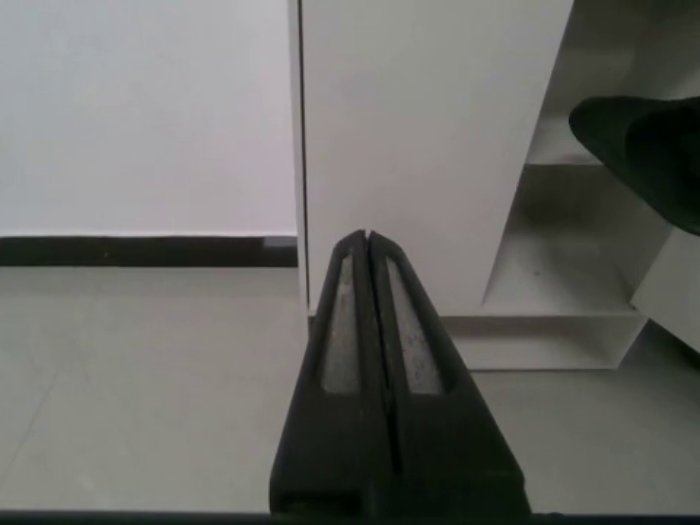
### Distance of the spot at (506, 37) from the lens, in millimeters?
About 391 mm

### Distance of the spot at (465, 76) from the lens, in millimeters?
About 408 mm

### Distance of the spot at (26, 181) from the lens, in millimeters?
About 707 mm

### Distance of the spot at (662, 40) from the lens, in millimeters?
About 583 mm

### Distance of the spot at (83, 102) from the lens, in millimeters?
About 640 mm

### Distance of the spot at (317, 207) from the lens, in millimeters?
About 478 mm

